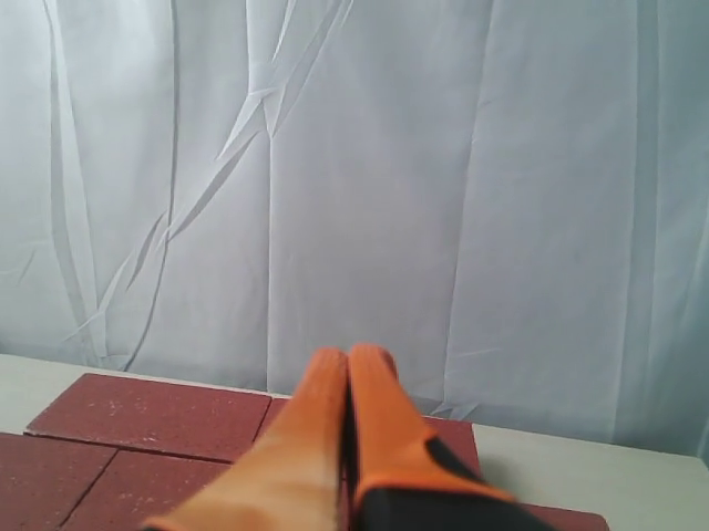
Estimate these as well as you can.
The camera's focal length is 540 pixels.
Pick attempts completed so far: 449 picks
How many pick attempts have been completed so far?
449 picks have been completed so far.
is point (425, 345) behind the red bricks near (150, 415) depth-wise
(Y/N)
Y
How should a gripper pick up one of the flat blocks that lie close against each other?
Grip it by opposite exposed edges, and slide it away from its neighbours first if there is no room for the fingers.
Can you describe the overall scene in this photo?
Orange and black gripper fingers reach in from the bottom of the view over flat, dark red blocks laid on a pale tabletop. Behind the table hangs a wrinkled, light grey sheet that covers the background.
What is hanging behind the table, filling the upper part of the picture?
A creased, pale grey sheet
